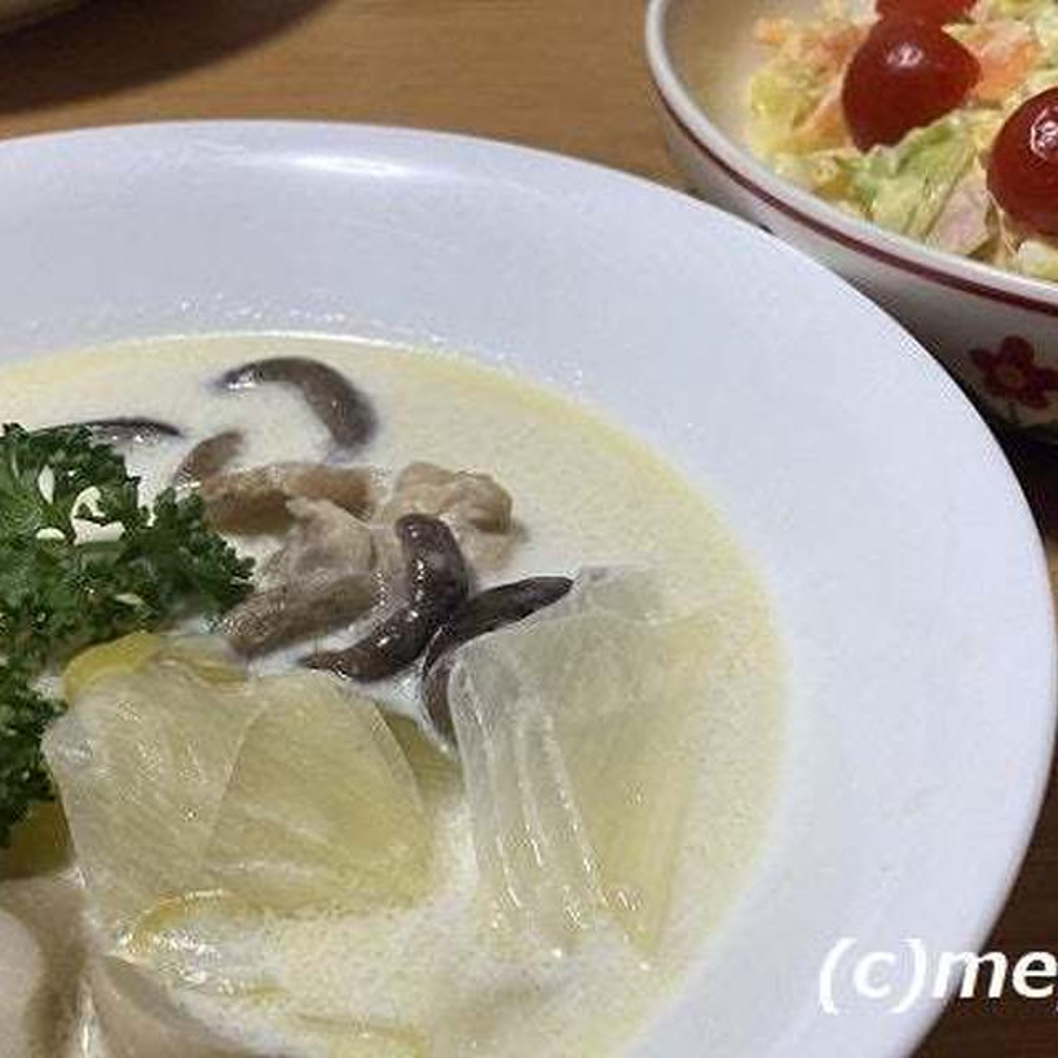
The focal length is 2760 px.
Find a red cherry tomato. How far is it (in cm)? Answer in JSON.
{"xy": [905, 80], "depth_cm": 50.8}
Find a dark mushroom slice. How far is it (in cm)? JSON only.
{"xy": [419, 609], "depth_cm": 42.7}
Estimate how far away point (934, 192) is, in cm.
49.0
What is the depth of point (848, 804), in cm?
38.7
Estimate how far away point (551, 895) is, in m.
0.383
